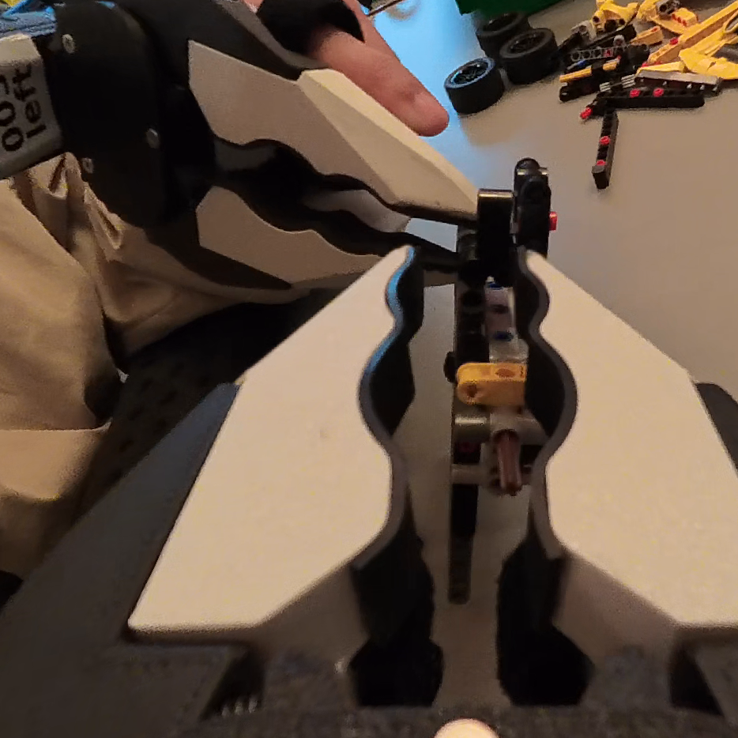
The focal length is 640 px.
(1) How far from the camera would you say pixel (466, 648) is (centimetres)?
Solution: Pixel (466, 648) sits about 21.9 cm away.
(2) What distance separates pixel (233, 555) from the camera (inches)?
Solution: I'd estimate 3.0 in.
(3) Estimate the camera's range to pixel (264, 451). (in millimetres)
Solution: It's 88 mm away.
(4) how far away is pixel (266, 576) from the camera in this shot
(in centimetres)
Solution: Pixel (266, 576) sits about 7.2 cm away.
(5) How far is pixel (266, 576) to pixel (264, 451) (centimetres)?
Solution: Best guess: 1.9 cm.
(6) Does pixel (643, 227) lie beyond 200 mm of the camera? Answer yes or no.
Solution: Yes
